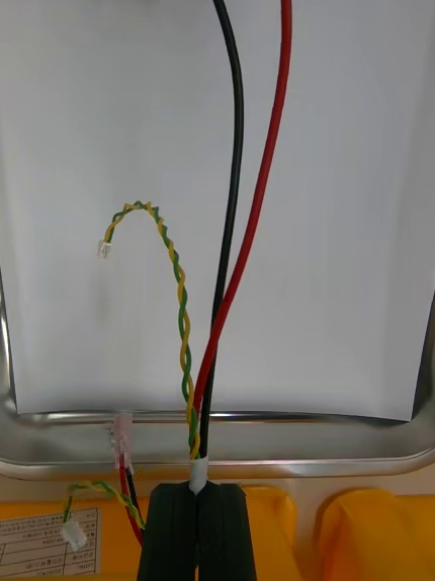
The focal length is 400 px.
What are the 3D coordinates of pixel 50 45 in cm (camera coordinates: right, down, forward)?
(-6.6, -9.6, 15.5)

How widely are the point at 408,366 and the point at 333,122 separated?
0.422 feet

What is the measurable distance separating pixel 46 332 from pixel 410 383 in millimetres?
191

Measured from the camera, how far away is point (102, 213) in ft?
0.582

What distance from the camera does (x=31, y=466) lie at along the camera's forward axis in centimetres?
18.6

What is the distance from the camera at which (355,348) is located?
0.209 m

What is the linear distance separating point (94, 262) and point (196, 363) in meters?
0.072

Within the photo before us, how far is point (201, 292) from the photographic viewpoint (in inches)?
7.61

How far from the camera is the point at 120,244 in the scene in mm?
183

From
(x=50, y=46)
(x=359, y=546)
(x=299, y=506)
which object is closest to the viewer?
(x=50, y=46)

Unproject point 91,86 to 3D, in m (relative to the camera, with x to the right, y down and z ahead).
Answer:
(-0.051, -0.083, 0.161)

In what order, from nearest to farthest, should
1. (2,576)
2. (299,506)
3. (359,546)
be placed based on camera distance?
(2,576) → (359,546) → (299,506)

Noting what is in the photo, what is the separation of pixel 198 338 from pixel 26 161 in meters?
0.112

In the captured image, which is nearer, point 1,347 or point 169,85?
point 169,85

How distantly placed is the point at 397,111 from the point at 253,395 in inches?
5.89

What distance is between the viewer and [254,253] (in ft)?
0.620

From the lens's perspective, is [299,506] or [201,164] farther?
[299,506]

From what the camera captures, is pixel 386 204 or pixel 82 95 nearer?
pixel 82 95

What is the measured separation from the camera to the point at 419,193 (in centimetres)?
18.6

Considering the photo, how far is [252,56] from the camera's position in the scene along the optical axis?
162mm

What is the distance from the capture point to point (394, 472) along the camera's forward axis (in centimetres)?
20.5

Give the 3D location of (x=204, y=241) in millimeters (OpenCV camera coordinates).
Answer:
(-6, -23, 185)

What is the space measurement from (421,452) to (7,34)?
0.265 metres
